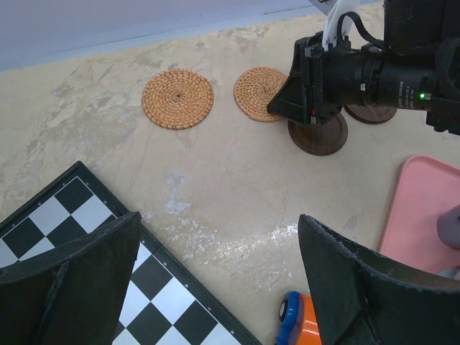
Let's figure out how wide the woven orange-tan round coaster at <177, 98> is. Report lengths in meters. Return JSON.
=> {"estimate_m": 0.107}
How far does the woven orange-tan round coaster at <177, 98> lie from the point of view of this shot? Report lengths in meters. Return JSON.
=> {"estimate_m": 0.422}
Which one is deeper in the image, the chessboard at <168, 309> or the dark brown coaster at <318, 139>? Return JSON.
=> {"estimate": "dark brown coaster"}
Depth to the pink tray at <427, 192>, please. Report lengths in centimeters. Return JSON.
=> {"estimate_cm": 39.2}
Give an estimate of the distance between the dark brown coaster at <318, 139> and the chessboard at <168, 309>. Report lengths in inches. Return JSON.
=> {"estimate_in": 11.7}
